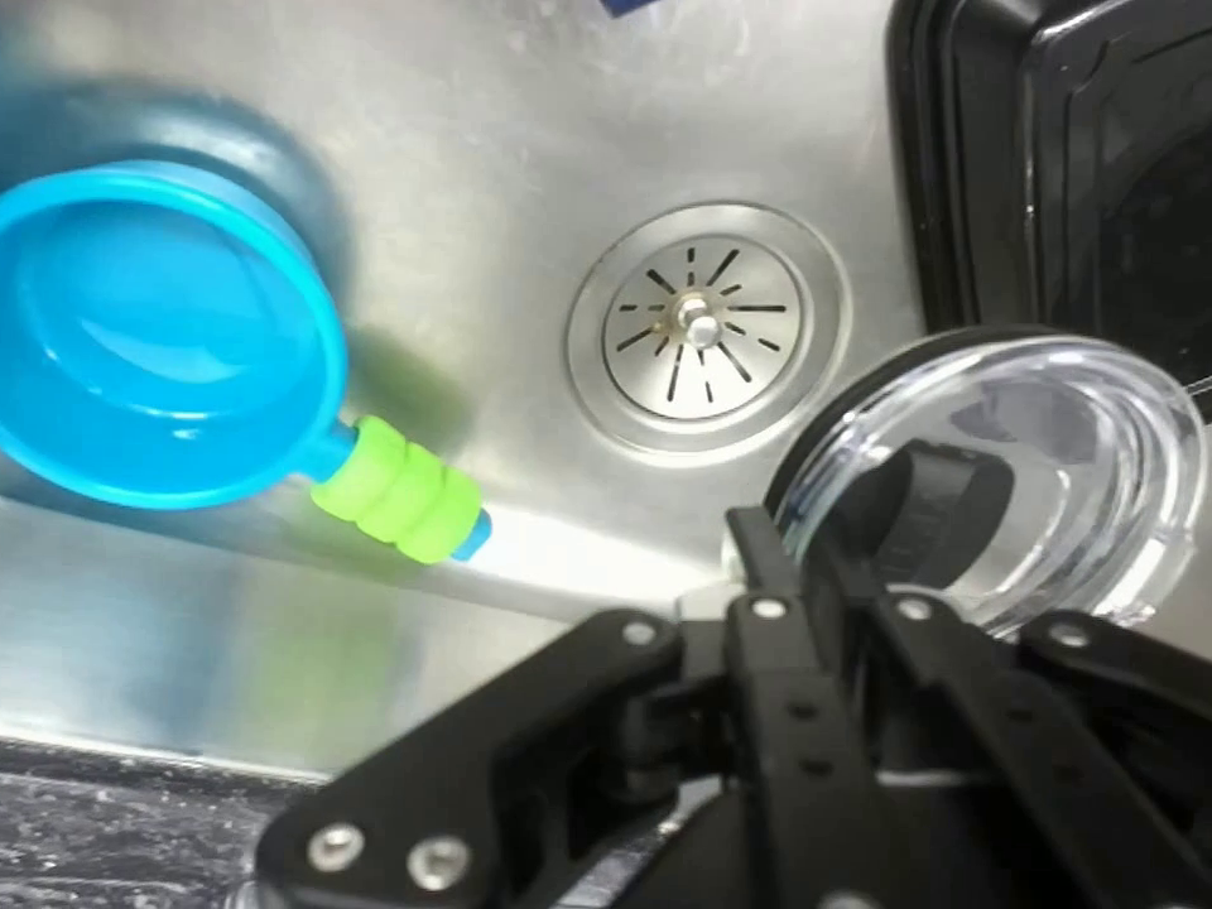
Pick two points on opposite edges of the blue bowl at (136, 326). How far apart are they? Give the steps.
True size ~ 11.3 cm
Endpoints: (103, 166), (169, 508)
Size in the image = sqrt((169 - 103)**2 + (508 - 166)**2) = 348 px
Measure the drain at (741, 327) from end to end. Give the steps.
True size ~ 10.8 cm
Endpoints: (570, 327), (837, 327)
Size in the image = 837 - 570 = 267 px
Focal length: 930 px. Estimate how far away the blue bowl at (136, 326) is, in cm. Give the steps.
Distance = focal length * true size / size in the image = 930 * 11.3 / 348 = 30.2 cm
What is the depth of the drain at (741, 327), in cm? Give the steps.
Distance = focal length * true size / size in the image = 930 * 10.8 / 267 = 37.6 cm
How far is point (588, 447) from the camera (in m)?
0.391
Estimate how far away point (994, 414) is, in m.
0.171
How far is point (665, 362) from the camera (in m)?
0.372
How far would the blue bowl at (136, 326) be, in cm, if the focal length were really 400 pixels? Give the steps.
Distance = focal length * true size / size in the image = 400 * 11.3 / 348 = 13.0 cm
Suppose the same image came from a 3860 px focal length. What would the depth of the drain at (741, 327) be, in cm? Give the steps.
Distance = focal length * true size / size in the image = 3860 * 10.8 / 267 = 156.1 cm
